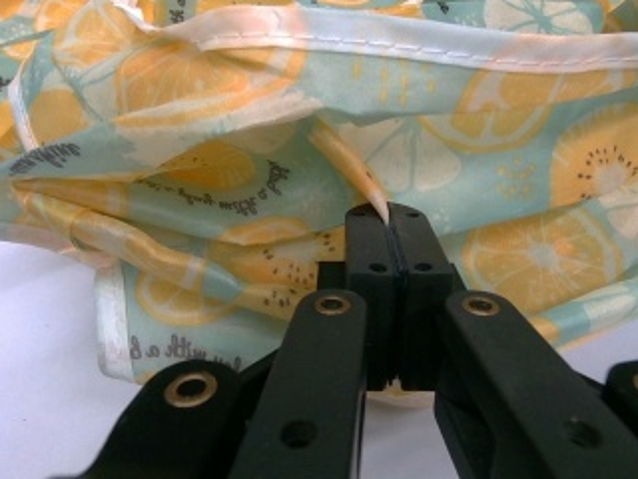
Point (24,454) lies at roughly 133 millimetres from the camera.
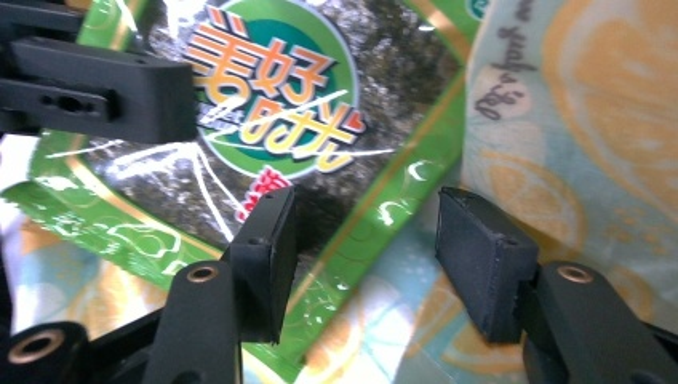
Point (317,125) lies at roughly 119 millimetres from the camera.
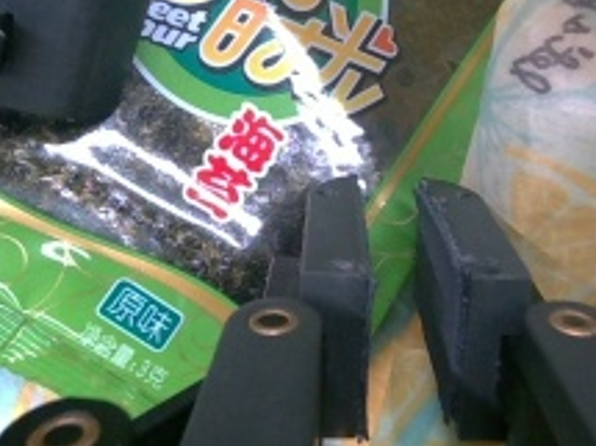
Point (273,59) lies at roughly 105 millimetres from the camera.
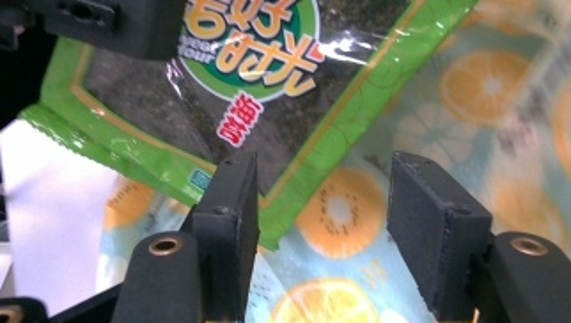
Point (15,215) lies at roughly 283 millimetres from the camera.
